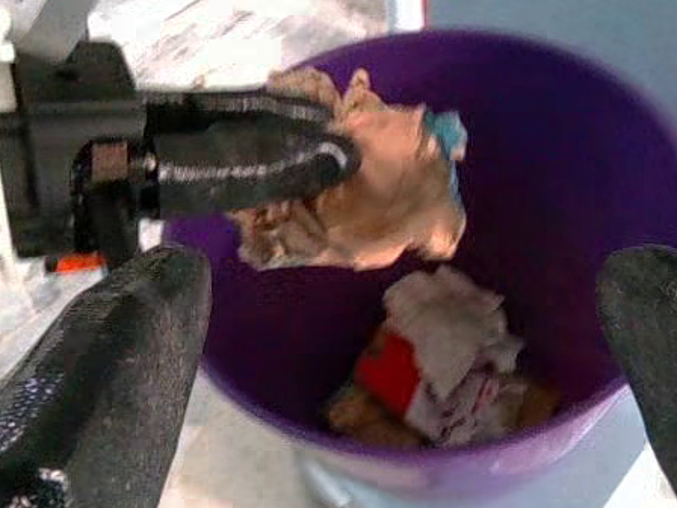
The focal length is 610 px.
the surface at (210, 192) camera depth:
16.9 centimeters
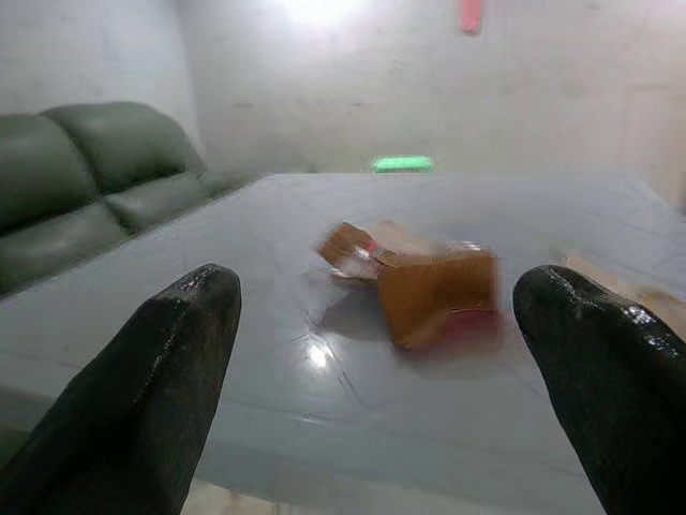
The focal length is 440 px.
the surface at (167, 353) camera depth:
6.5 centimeters
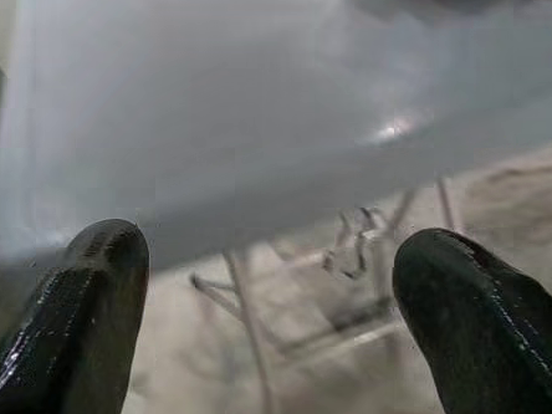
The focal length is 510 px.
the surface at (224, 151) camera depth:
27.9 centimeters
